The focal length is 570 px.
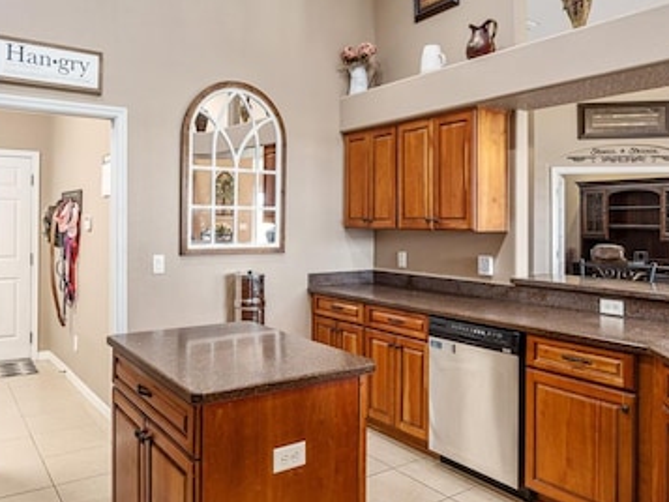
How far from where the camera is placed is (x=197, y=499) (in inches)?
68.6

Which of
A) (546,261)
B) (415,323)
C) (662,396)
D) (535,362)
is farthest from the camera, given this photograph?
(546,261)

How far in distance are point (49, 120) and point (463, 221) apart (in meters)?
4.38

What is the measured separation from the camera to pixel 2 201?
5.45 metres

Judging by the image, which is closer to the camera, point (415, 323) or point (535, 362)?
point (535, 362)

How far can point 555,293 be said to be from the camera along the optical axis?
11.4ft

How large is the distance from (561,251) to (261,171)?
449 centimetres

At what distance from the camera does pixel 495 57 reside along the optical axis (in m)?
3.37

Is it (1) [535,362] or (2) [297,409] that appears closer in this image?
(2) [297,409]

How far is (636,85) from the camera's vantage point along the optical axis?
3079 mm

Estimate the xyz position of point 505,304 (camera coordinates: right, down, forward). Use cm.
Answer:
(105, 32, 364)

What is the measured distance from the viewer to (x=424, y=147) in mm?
3940

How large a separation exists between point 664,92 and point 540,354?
508cm

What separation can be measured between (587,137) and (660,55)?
4344 millimetres

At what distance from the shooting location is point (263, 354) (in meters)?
2.19

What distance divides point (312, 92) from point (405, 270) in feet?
5.26

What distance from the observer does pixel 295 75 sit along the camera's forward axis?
14.4ft

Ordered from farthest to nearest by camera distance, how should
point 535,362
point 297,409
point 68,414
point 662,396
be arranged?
point 68,414 → point 535,362 → point 662,396 → point 297,409

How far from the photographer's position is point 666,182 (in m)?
6.72

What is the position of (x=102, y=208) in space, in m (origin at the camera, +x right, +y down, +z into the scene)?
(-1.78, -0.33, 4.25)

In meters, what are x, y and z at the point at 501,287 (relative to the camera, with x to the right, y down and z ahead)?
(1.07, 0.23, 3.77)

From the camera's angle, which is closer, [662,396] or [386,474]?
[662,396]

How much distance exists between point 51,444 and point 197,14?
3.06 meters
